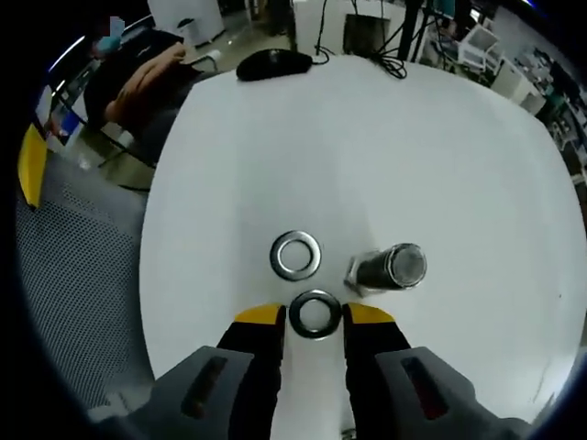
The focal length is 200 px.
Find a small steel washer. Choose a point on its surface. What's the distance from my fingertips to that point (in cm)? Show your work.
Where the fingertips would meet: at (323, 298), depth ≈ 12.8 cm
Small steel washer: at (303, 237), depth ≈ 14.0 cm
Ahead = object depth - fingertip depth = 14.0 - 12.8 = 1.2 cm
Right of the fingertips ≈ -1.4 cm
Down from the fingertips ≈ -4.2 cm
Total distance = √(ahead² + right² + down²) = √(1.2² + (-1.4)² + (-4.2)²) = 4.6 cm
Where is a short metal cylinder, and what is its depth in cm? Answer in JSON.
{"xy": [398, 268], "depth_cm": 6.6}
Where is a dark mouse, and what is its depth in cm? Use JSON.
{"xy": [270, 63], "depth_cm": 20.6}
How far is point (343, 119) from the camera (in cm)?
18.2
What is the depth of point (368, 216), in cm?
14.4
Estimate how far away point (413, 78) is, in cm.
21.9
